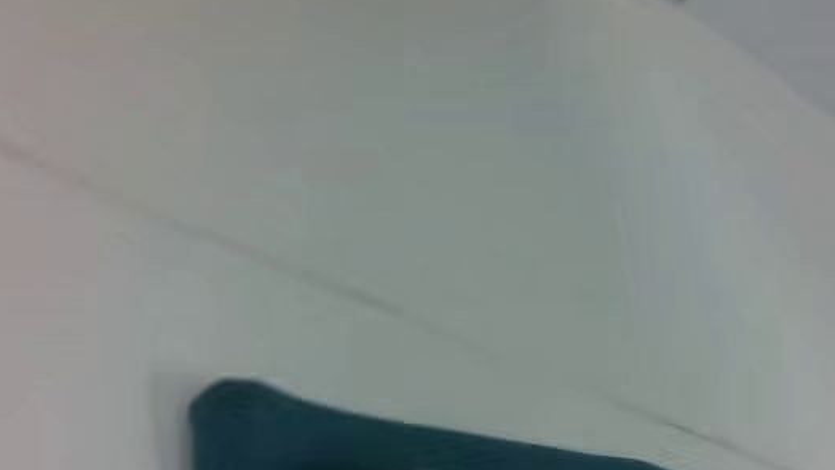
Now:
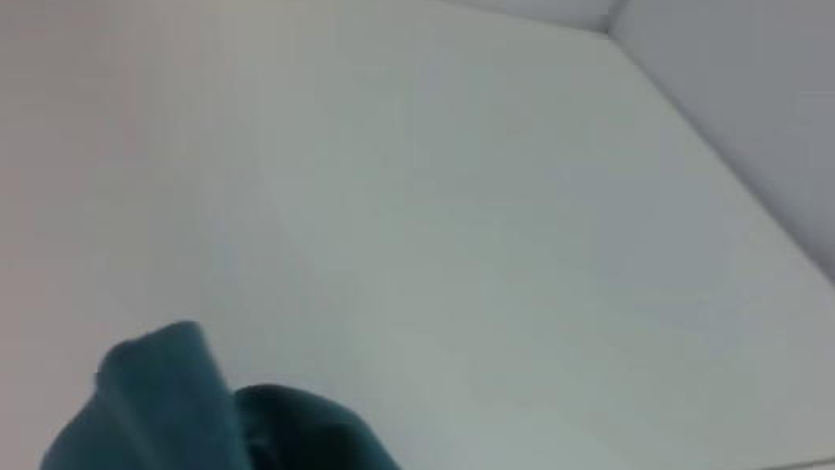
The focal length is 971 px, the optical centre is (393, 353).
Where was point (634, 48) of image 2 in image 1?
out of view
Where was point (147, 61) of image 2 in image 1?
out of view
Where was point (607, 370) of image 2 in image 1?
out of view
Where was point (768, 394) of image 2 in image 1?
out of view
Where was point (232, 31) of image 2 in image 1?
[622, 12]
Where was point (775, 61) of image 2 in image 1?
out of view
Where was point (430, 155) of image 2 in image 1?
[789, 184]
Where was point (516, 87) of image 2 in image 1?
out of view
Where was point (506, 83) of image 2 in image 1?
out of view
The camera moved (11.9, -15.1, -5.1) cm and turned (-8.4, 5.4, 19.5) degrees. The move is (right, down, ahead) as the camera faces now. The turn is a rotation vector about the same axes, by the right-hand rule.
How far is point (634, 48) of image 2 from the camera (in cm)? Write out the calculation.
Same point in image 1: out of view, so can't triangulate
Estimated depth ≈ 104.8 cm
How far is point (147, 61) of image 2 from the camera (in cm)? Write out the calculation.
Same point in image 1: out of view, so can't triangulate
Estimated depth ≈ 69.4 cm
